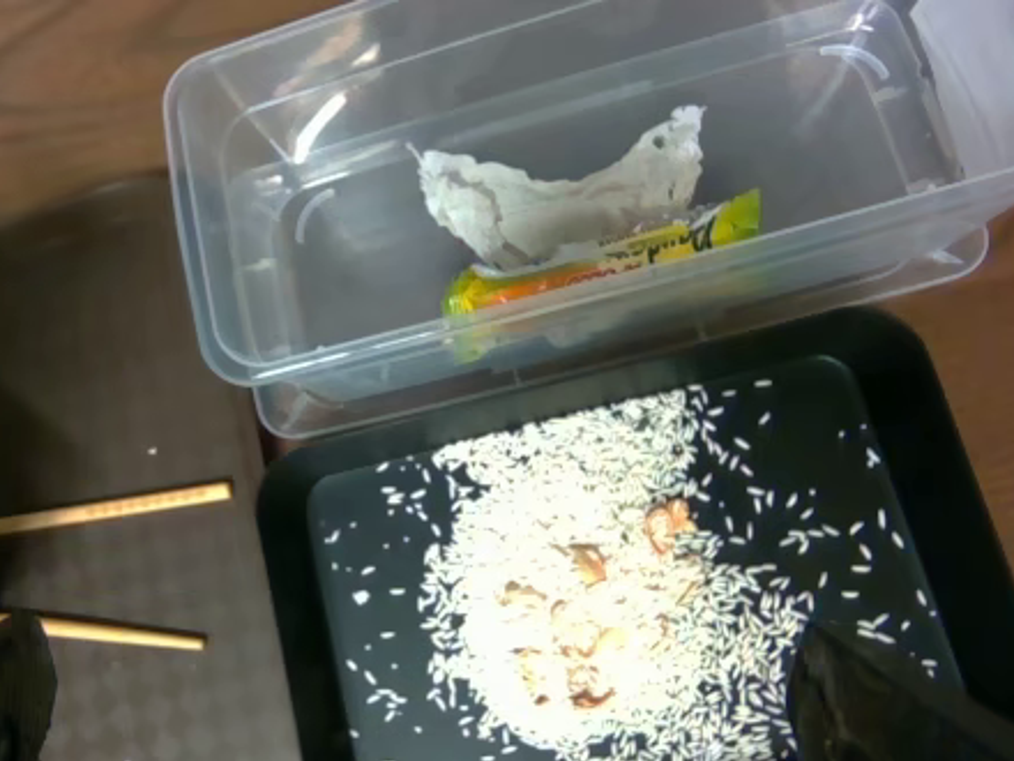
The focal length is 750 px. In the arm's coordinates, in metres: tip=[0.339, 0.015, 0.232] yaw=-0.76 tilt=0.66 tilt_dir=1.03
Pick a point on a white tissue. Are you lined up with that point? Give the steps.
White tissue: at (512, 215)
Where the gripper would land if it went straight down: (505, 605)
Gap right in the picture ≈ 0.009 m
Gap up in the picture ≈ 0.169 m
Picture right, in the arm's axes = (cos(yaw), sin(yaw)) = (cos(-0.76), sin(-0.76)) = (0.725, -0.689)
Picture up, in the arm's axes = (-sin(yaw), cos(yaw)) = (0.689, 0.725)
Move = gap right × picture right + gap up × picture up = 0.009 × (0.725, -0.689) + 0.169 × (0.689, 0.725) = (0.123, 0.116) m
Goal = tip + move = (0.339, 0.015) + (0.123, 0.116) = (0.462, 0.131) m
Distance to move = √(0.123² + 0.116²) = 0.169 m
Lined up (within 0.02 m)? 0.169 ≥ 0.02, so no
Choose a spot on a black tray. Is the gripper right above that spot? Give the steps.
Black tray: at (856, 347)
Where the gripper would land if it went straight down: (505, 605)
Gap right in the picture ≈ 0.150 m
Gap up in the picture ≈ 0.107 m
Picture right, in the arm's axes = (cos(yaw), sin(yaw)) = (cos(-0.76), sin(-0.76)) = (0.725, -0.689)
Picture up, in the arm's axes = (-sin(yaw), cos(yaw)) = (0.689, 0.725)
Move = gap right × picture right + gap up × picture up = 0.150 × (0.725, -0.689) + 0.107 × (0.689, 0.725) = (0.182, -0.026) m
Goal = tip + move = (0.339, 0.015) + (0.182, -0.026) = (0.521, -0.011) m
Distance to move = √(0.182² + (-0.026)²) = 0.184 m
Lined up (within 0.02 m)? 0.184 ≥ 0.02, so no
